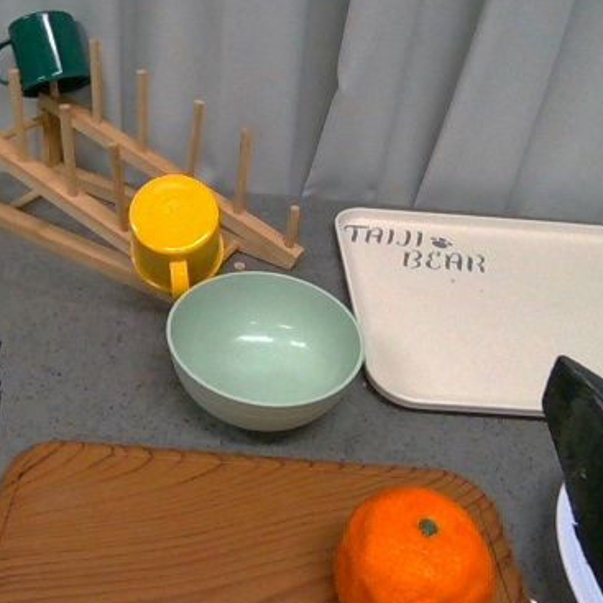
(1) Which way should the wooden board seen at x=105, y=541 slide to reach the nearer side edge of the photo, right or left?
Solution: left
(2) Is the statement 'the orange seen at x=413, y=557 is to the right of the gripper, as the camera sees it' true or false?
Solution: true
